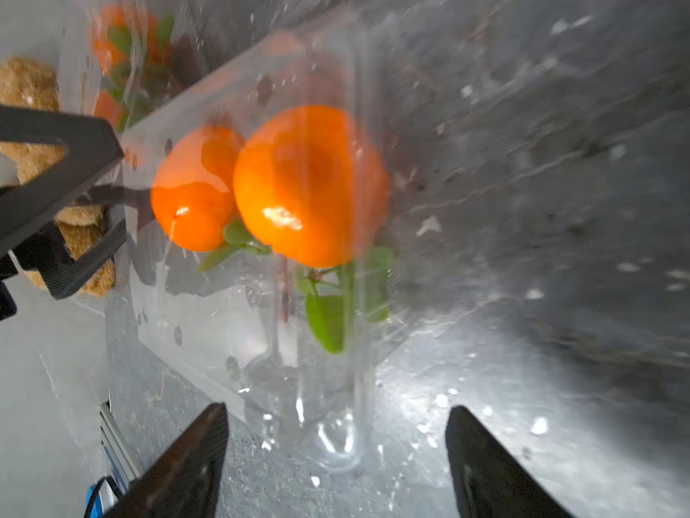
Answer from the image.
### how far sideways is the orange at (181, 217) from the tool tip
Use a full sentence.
With respect to the gripper tips, the lateral displacement of the orange at (181, 217) is 8 cm left.

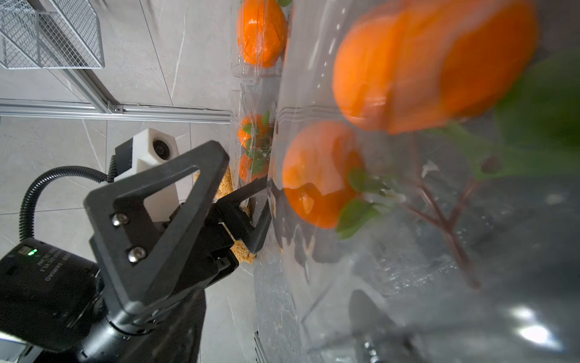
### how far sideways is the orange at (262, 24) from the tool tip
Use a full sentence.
With respect to the gripper tips, the lateral displacement of the orange at (262, 24) is 2 cm left.

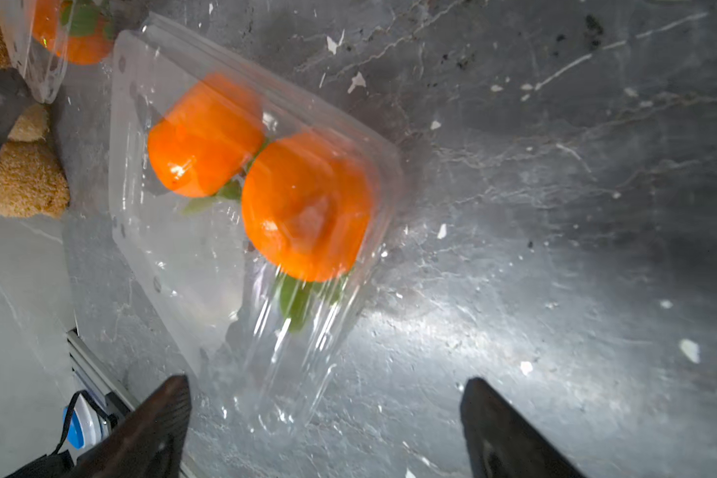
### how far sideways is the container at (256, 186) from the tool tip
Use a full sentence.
With respect to the gripper tips, the lateral displacement of the container at (256, 186) is 3 cm left.

